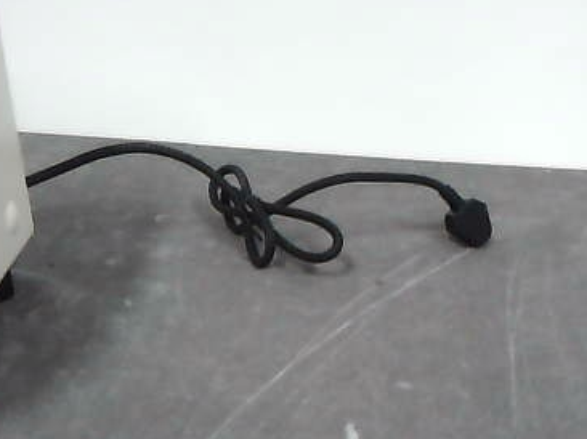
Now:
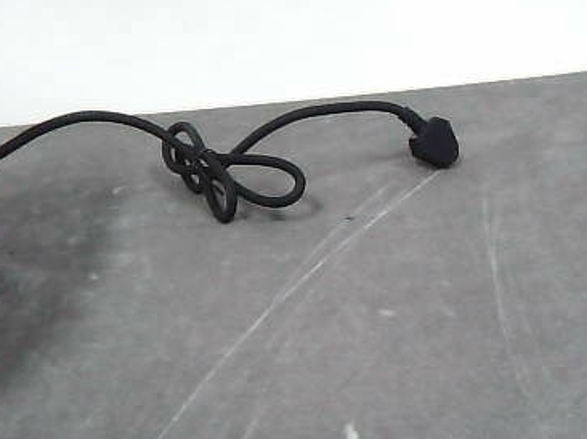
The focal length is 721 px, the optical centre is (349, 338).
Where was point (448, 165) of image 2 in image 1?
[479, 245]
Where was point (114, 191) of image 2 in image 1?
[156, 218]
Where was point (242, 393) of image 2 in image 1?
out of view
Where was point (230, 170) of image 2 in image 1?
[272, 218]
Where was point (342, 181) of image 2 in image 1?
[376, 245]
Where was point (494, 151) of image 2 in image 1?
[524, 238]
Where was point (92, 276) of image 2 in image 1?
[127, 302]
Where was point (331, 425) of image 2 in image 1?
out of view
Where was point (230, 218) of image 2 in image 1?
[265, 264]
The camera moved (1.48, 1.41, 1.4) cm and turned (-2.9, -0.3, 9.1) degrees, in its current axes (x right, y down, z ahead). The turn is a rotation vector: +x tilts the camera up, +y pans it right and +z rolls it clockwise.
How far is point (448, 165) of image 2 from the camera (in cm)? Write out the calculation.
Match in image 1: (479, 245)
Lens distortion: small
Corrected for the turn = (479, 245) rotated by (2.9, 0.3, -9.1) degrees = (465, 188)
Parallax in y = 188 − 165 = 23 px
Pixels from centre = 188 − 338 = -150 px
Depth = (focal length × move down − pixels from centre × move ahead) ÷ parallax = (721 × 1.41 − (-150) × 1.4) ÷ 23 = (1016.61 − (-210)) ÷ 23 = 1226.61 ÷ 23 = 53.3 cm
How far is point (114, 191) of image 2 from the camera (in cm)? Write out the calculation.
Match in image 1: (156, 218)
Lens distortion: small
Corrected for the turn = (156, 218) rotated by (2.9, 0.3, -9.1) degrees = (139, 213)
Parallax in x = 139 − 114 = 25 px
Pixels from centre = 139 − 349 = -210 px
Depth = (focal length × move right − pixels from centre × move ahead) ÷ parallax = (721 × 1.48 − (-210) × 1.4) ÷ 25 = (1067.08 − (-294)) ÷ 25 = 1361.08 ÷ 25 = 54.4 cm
